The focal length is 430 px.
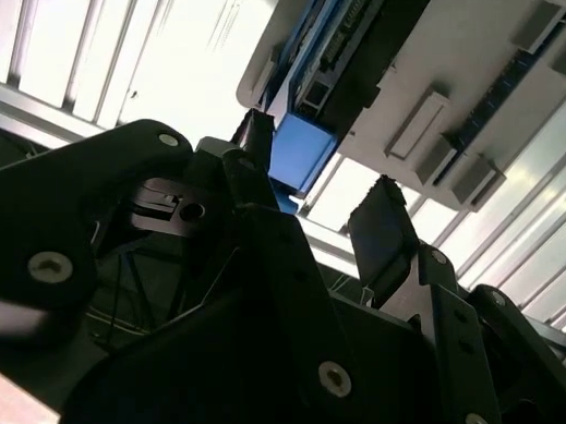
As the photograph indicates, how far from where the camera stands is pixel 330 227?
372 millimetres

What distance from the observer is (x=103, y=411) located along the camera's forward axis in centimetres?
5.6

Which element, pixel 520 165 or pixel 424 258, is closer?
pixel 424 258

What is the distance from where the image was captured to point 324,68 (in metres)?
0.148

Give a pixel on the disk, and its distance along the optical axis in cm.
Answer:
[369, 22], 13.9 cm

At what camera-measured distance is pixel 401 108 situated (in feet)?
1.000

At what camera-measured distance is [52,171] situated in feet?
0.257

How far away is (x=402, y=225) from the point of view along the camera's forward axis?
128 mm

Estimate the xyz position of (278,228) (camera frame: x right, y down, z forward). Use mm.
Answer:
(-1, 3, 90)

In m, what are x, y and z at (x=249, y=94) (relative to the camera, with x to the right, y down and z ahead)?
(-0.024, -0.083, 0.304)

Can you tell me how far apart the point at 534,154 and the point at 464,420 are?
323mm

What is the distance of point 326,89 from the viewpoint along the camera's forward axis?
0.152 m

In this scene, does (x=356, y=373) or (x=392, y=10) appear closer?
(x=356, y=373)

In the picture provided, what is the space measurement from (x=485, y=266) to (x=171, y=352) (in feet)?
1.259

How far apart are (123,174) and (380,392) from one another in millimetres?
63

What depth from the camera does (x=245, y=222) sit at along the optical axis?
90mm

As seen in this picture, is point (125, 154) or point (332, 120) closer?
point (125, 154)

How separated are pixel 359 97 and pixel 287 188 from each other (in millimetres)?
44
